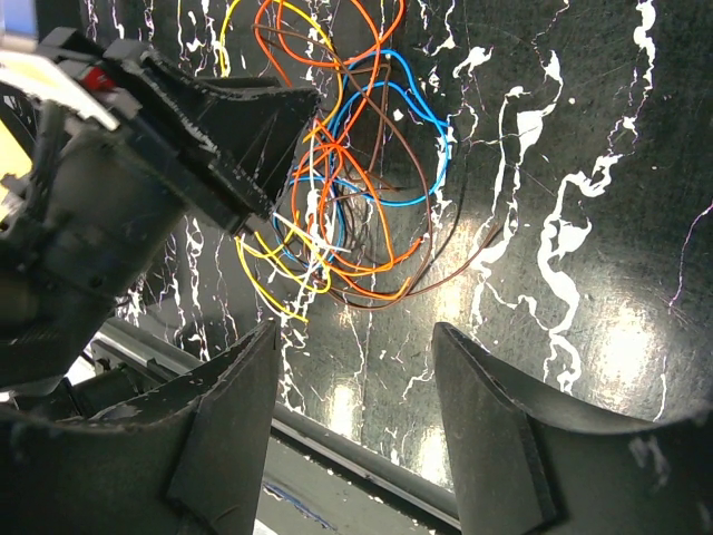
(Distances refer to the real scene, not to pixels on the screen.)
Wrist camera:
Straight-line distance, the spot at [398, 178] to the spot at [57, 70]: 18.2 centimeters.
The direct distance between the spot at [474, 428] and the spot at [226, 376] works out to 5.5 centimeters.
In camera coordinates, the spot at [398, 178] has a depth of 27.9 centimeters.
